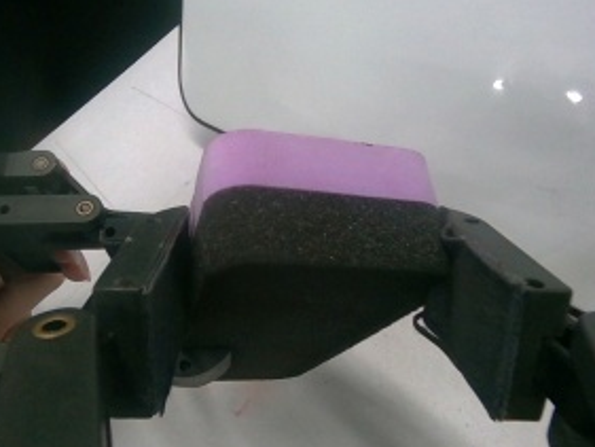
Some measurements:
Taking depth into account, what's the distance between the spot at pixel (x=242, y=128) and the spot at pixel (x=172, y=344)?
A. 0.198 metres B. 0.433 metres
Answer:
A
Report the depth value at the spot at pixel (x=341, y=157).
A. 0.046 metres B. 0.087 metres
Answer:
B
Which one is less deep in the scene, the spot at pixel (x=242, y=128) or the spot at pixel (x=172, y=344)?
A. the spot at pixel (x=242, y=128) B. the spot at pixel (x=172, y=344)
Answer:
B
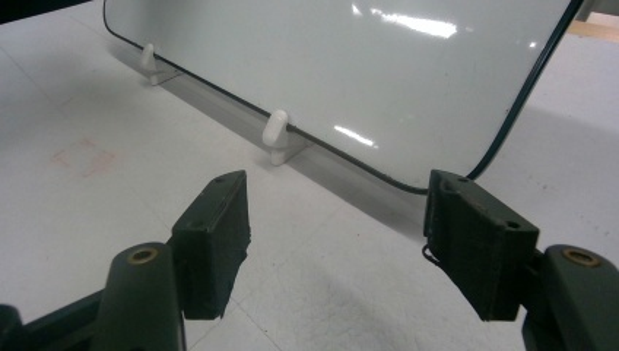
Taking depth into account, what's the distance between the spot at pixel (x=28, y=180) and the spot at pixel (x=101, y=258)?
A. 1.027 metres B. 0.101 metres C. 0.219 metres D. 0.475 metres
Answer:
B
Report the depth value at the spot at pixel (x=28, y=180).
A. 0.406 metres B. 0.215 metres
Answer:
B
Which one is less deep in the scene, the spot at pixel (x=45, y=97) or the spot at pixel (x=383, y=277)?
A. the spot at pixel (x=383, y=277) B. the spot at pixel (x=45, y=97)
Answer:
A
